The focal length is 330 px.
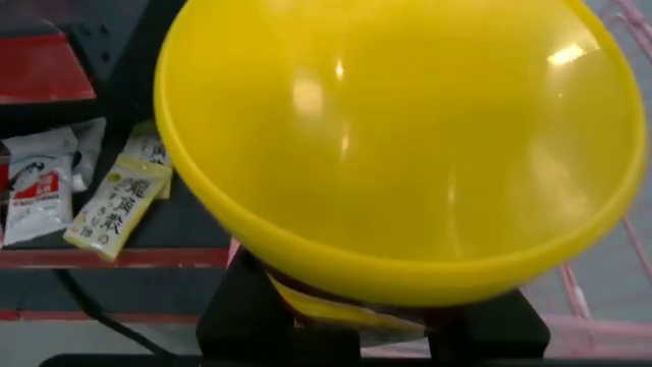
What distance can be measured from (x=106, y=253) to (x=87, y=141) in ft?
0.90

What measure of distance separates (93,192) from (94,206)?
0.06 meters

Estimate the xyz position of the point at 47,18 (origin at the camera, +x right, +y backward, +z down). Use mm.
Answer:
(-167, -200, -100)

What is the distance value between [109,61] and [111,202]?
47.3 centimetres

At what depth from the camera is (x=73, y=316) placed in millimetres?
982

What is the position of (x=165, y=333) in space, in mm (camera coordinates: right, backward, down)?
(-460, -961, 430)

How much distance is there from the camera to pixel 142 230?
59.5 centimetres

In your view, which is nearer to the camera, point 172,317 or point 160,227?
point 160,227

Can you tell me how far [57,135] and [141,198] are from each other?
24.1 centimetres

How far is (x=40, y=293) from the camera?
1.01 metres

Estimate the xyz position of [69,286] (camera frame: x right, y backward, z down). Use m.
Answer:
(-0.771, -1.004, 0.308)

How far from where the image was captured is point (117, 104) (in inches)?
27.08

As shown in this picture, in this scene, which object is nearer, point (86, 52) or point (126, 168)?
point (86, 52)

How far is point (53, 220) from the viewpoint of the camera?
2.006 ft

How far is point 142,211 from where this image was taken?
593 mm

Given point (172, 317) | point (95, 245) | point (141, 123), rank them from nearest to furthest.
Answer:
point (95, 245) → point (141, 123) → point (172, 317)

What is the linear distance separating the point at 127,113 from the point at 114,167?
5.16 inches

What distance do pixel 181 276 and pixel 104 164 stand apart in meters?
0.42

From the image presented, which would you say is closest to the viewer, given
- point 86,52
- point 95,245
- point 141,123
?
point 86,52

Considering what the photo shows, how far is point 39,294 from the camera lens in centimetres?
100.8

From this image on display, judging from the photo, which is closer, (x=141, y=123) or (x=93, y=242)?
(x=93, y=242)

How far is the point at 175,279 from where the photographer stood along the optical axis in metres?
0.97

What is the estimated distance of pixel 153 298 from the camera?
37.41 inches
